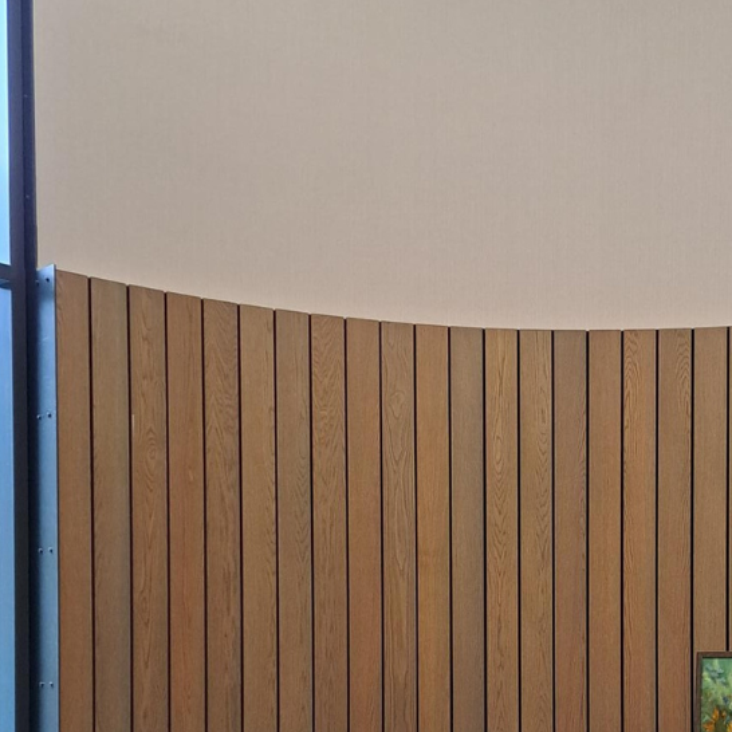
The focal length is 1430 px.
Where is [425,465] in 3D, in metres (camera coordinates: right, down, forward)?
(0.25, 0.42, 6.03)

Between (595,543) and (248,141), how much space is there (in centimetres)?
224

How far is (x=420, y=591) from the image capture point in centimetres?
596

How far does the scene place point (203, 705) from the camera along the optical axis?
5.56 m

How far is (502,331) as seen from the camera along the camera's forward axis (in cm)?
617

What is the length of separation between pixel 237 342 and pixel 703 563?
215cm

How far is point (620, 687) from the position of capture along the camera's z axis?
19.5 ft

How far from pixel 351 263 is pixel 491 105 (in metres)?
0.99

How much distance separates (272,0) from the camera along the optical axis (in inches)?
247

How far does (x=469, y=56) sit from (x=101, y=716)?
129 inches

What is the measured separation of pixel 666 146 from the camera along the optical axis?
6.46m

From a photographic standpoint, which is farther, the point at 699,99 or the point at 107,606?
the point at 699,99

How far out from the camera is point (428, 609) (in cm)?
595

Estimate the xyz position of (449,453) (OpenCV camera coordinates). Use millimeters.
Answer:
(356, 373, 6069)

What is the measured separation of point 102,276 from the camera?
575 centimetres

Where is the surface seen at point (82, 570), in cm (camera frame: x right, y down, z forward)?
(-105, 76, 538)

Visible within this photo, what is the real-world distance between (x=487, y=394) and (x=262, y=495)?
108cm

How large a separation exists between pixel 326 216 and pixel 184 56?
86 centimetres

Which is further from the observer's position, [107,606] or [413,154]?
[413,154]

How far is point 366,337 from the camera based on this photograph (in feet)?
19.8

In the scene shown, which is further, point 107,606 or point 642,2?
point 642,2
